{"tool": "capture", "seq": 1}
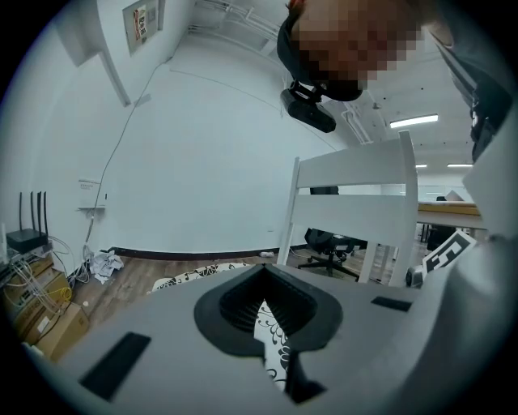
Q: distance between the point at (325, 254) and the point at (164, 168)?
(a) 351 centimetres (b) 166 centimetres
b
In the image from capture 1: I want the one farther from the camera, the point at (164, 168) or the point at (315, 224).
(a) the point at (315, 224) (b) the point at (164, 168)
b
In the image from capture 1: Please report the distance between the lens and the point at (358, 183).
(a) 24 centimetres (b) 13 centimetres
a
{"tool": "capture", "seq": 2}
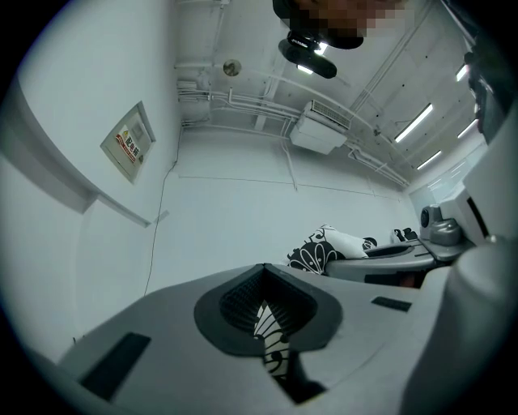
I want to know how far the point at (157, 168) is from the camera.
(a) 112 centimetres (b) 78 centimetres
a
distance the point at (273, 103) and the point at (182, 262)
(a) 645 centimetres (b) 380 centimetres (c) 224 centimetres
c
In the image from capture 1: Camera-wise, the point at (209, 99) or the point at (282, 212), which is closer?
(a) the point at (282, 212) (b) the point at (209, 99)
b
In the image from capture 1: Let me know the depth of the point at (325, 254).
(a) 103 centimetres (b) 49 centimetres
a
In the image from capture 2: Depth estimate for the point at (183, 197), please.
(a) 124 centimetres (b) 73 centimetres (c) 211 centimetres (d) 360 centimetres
a
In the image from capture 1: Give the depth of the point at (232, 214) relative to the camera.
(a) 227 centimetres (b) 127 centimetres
b
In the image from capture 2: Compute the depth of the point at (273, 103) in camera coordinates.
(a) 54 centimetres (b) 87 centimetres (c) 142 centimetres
c
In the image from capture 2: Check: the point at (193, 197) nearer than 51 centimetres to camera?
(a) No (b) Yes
a
